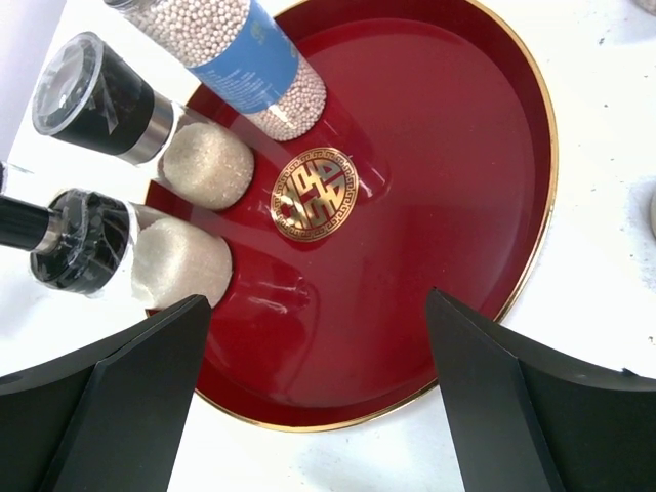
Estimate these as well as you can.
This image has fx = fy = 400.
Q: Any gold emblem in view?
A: yes
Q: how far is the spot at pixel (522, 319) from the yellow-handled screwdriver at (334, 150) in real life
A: No yellow-handled screwdriver in view, so I can't say.
